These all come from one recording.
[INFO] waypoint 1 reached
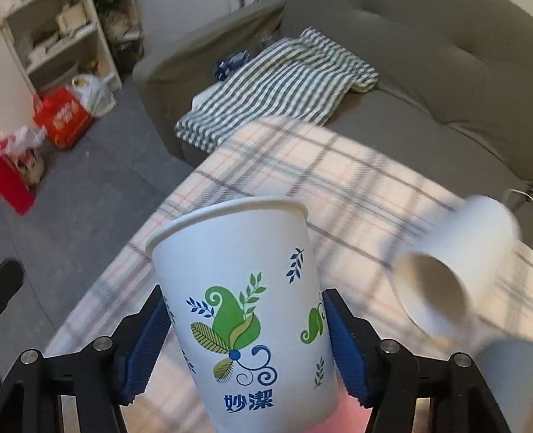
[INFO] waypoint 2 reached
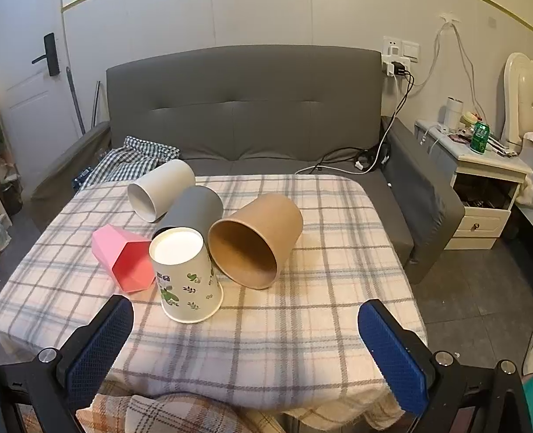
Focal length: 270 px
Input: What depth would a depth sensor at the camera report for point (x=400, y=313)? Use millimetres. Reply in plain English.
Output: Estimated at 263 millimeters.
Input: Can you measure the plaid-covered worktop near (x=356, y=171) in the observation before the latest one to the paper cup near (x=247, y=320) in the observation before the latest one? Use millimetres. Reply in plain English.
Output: 207 millimeters or so.
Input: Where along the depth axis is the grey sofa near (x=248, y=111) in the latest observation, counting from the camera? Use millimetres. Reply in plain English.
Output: Roughly 969 millimeters.
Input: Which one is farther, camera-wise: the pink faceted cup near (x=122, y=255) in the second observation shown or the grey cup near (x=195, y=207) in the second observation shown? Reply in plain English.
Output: Probably the grey cup.
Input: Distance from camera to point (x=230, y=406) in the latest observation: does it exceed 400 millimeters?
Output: no
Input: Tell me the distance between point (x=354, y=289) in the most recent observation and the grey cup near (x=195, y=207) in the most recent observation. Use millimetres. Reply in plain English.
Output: I'd say 214 millimeters.
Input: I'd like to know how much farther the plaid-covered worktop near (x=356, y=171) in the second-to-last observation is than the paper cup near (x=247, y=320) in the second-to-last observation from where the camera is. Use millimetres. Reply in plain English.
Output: 171 millimeters, approximately.
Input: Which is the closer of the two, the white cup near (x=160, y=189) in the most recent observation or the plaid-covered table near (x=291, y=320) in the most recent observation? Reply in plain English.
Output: The plaid-covered table is nearer the lens.
